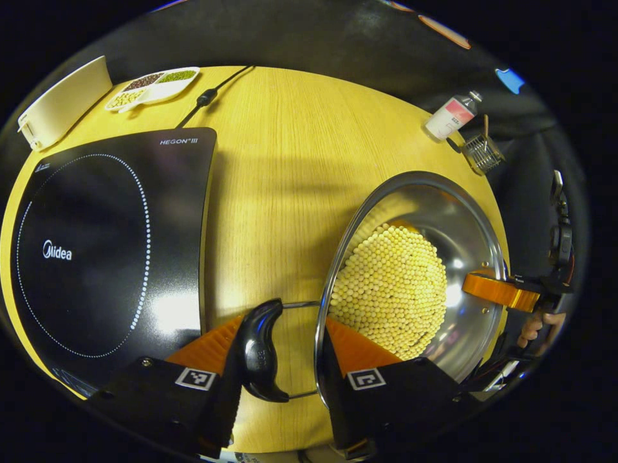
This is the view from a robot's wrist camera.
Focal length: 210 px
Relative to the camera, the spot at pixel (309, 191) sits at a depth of 20.6 centimeters.
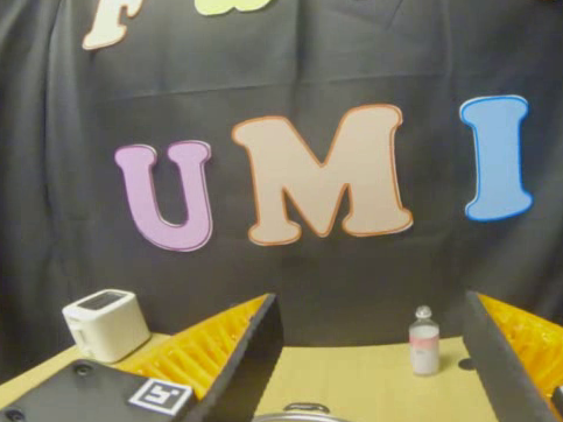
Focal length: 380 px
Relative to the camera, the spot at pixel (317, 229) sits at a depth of 83.9 centimeters.
